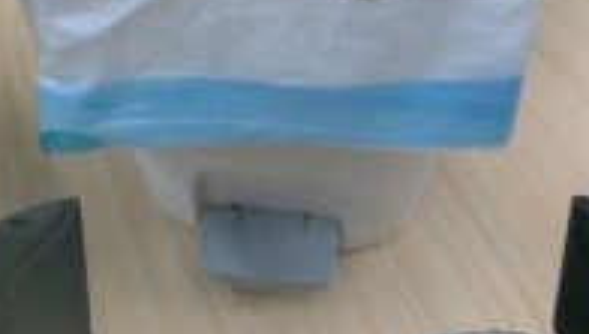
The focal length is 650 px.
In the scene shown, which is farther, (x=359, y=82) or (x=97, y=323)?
(x=97, y=323)

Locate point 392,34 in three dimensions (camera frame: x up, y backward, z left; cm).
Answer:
(3.4, -16.9, -2.5)

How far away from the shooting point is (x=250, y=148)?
0.28 metres

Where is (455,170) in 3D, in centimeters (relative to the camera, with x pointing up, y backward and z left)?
(-0.2, -38.9, -9.4)

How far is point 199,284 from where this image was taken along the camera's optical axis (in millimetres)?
336

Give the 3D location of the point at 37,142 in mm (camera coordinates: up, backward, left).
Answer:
(14, -386, 155)

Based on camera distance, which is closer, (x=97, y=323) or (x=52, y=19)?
(x=52, y=19)

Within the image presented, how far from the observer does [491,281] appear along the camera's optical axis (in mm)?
346

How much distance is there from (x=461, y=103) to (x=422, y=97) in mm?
10

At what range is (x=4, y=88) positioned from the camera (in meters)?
0.41

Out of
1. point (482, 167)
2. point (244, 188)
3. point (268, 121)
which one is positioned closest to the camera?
point (268, 121)

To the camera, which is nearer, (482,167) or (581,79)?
(482,167)

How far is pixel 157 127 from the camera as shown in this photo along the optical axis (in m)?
0.20

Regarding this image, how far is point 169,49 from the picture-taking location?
0.623 ft

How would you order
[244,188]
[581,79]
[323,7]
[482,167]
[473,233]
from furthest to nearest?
[581,79]
[482,167]
[473,233]
[244,188]
[323,7]

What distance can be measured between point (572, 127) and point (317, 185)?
203 mm

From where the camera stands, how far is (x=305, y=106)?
0.19 meters

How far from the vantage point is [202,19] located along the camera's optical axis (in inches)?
7.24

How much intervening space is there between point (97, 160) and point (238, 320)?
132 millimetres

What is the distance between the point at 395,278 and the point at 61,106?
207 millimetres

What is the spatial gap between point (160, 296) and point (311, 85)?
18.8cm

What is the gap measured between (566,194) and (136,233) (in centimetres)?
24.6

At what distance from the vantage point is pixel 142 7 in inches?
7.15
